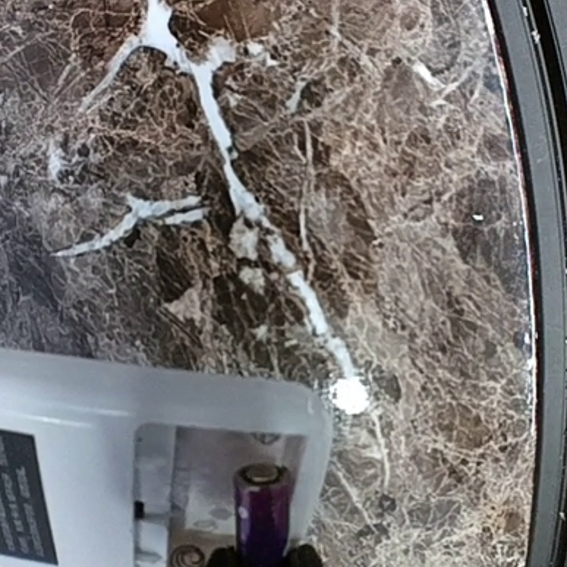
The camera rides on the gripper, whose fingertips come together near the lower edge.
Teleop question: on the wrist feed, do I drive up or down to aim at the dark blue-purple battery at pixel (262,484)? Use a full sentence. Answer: In image space, the end effector points at the dark blue-purple battery at pixel (262,484) after moving up.
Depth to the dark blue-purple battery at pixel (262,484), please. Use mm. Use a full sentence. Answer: The dark blue-purple battery at pixel (262,484) has a depth from the camera of 78 mm.
